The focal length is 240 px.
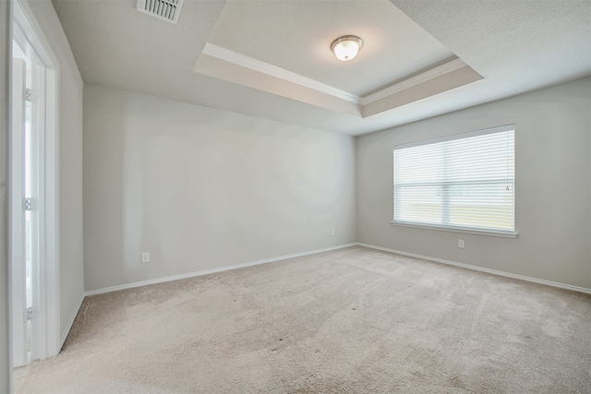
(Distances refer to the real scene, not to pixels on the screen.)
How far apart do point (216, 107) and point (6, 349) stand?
311 cm

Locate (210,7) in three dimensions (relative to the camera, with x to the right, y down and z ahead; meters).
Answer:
(-0.60, -1.32, 1.69)

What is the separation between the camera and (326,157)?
15.7 feet

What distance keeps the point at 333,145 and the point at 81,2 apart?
397 cm

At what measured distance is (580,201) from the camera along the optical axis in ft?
9.06

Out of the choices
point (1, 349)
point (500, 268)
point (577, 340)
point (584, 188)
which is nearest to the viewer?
point (1, 349)

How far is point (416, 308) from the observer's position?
93.0 inches

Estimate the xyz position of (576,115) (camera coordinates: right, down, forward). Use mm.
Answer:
(3199, -925, 2760)

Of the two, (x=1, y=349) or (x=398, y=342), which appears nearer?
(x=1, y=349)

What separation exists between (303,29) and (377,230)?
3820mm

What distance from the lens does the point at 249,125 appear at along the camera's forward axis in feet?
12.4

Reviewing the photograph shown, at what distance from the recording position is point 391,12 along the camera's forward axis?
79.9 inches

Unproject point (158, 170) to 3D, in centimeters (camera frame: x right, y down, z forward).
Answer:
(-173, -34, 306)

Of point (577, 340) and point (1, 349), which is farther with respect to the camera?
point (577, 340)

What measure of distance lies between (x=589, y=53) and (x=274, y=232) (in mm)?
4036

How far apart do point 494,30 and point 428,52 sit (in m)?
0.77

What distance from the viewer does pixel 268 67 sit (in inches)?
115

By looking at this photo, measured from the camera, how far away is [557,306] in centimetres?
238

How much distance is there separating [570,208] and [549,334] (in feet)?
5.86

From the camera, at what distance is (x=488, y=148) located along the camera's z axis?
345 cm

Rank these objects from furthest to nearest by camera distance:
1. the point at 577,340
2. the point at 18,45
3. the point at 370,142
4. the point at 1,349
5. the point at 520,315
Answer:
the point at 370,142
the point at 520,315
the point at 577,340
the point at 18,45
the point at 1,349

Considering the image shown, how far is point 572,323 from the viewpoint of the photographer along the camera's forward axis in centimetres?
206
